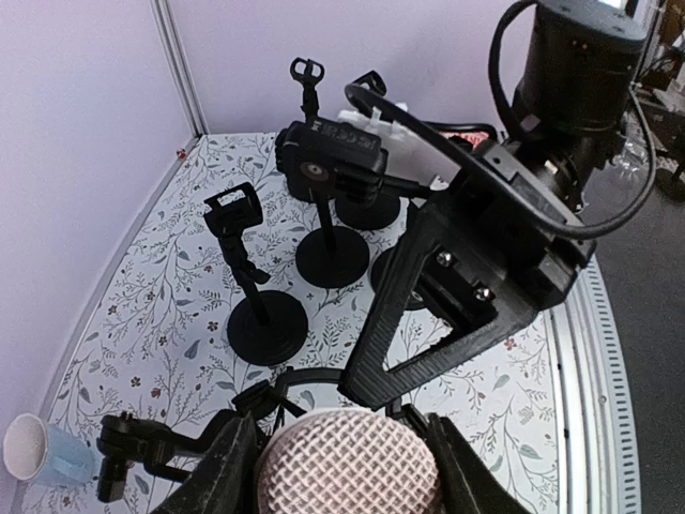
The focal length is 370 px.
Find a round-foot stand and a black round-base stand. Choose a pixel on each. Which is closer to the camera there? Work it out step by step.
Round-foot stand: at (262, 345), depth ≈ 45.4 cm
Black round-base stand: at (377, 216), depth ≈ 59.4 cm
Compare the depths: 45.4 < 59.4
Closer to the camera: round-foot stand
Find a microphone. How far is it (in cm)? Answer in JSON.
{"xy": [350, 460], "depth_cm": 6.5}
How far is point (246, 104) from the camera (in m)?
0.813
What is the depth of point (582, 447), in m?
0.341
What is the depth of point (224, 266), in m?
0.563
